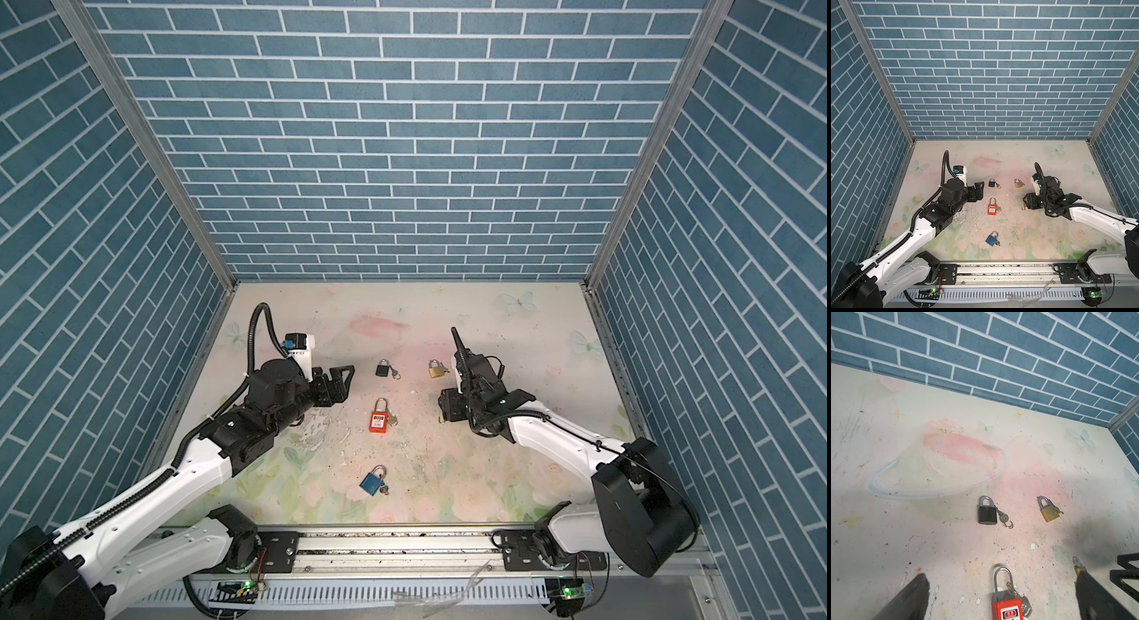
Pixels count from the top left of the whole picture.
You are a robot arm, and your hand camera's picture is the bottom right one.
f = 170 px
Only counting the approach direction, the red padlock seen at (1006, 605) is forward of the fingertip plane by 8.1 cm.
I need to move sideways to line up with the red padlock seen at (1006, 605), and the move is 1.0 cm right.
